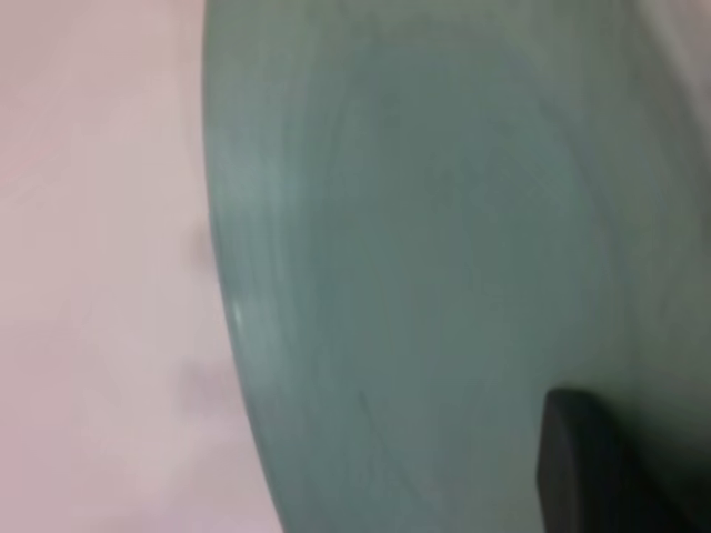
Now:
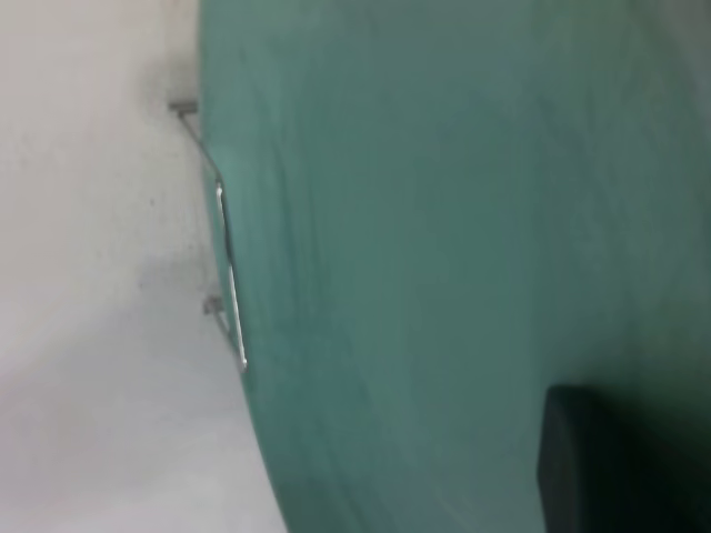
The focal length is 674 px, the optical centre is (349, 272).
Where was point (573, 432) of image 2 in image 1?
on the gripper
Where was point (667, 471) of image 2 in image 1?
on the gripper
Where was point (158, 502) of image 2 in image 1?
out of view
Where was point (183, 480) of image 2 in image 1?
out of view
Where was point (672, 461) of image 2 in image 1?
on the gripper
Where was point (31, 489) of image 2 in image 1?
out of view
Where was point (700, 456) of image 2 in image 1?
on the gripper
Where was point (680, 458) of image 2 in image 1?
on the gripper
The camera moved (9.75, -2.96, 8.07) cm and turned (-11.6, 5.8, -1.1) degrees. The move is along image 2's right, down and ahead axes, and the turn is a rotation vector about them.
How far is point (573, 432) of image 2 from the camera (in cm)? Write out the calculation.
In image 1: it moves with the camera, so can't triangulate
Depth by eye ≈ 10.7 cm
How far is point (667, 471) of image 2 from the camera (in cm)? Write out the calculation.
In image 1: it moves with the camera, so can't triangulate
Depth by eye ≈ 11.8 cm
